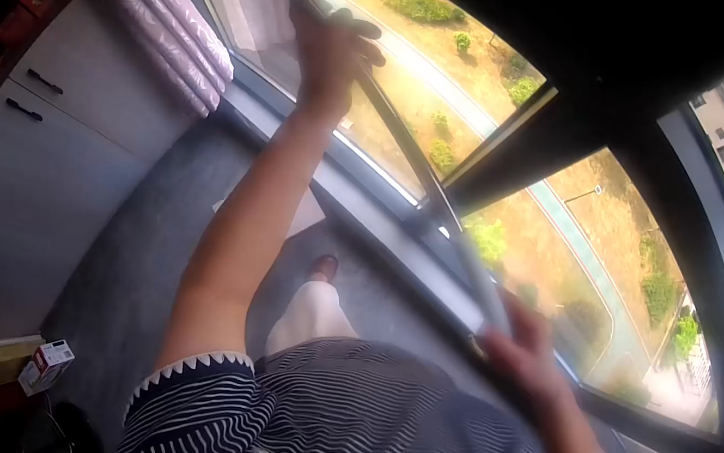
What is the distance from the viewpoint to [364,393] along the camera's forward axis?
242 mm

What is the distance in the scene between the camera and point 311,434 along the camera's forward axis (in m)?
0.184

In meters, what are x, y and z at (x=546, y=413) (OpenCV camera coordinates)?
(0.204, 0.193, 0.278)

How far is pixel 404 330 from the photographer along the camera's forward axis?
124.7 cm

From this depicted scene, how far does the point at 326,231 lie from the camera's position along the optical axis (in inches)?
47.56

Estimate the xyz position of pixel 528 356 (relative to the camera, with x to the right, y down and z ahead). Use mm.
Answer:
(160, 118, 270)

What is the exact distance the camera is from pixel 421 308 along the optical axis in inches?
49.40

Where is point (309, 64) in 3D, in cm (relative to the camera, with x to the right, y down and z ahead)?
(-4.1, -13.9, 26.2)

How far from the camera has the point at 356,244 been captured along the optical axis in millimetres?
1229

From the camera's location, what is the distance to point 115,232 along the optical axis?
1.138 meters

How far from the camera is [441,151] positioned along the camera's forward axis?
10157mm

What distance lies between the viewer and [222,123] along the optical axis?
128.2cm
